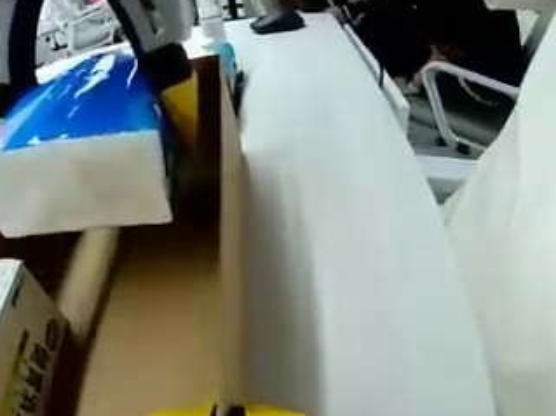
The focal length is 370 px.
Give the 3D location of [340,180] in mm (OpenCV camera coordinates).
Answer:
(51, -23, 292)

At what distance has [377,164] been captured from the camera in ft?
1.002

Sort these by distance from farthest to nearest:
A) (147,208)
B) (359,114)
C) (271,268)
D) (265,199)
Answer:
(359,114), (265,199), (271,268), (147,208)

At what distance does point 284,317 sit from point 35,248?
17.9 centimetres

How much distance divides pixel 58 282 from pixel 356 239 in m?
0.214

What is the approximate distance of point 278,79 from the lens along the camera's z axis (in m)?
0.450

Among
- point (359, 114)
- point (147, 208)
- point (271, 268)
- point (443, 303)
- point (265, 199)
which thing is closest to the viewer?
point (147, 208)

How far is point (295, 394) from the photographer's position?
17.0 centimetres

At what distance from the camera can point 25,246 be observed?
8.01 inches

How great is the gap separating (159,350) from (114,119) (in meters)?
0.128

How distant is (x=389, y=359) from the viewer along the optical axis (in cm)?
18.0

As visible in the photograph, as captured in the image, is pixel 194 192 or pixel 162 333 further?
pixel 194 192

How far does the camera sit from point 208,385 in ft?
0.561

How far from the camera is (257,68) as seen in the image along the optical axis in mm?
486

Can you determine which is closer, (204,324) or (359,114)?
(204,324)

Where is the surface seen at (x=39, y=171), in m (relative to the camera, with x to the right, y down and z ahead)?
(-0.103, -0.019, 0.135)

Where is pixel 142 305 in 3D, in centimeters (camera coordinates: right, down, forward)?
(-8.4, 6.0, 21.0)

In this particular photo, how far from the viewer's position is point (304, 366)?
0.596 ft

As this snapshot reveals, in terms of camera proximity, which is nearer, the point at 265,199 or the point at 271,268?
the point at 271,268

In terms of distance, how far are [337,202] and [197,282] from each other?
119 mm

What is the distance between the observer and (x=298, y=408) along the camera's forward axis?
164 mm

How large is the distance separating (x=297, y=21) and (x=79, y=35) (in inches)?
97.93

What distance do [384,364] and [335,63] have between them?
0.415 m
